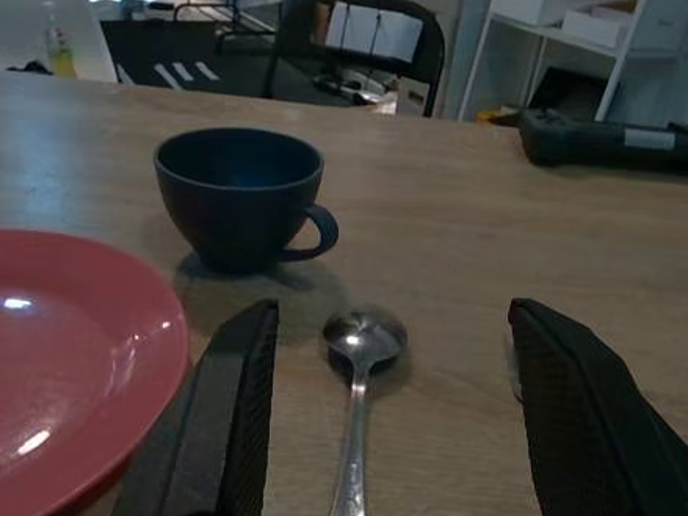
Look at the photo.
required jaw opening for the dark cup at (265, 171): 82 millimeters.
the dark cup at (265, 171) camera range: 397 millimeters.
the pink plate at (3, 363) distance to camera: 279 millimeters.
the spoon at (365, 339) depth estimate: 312 millimeters.
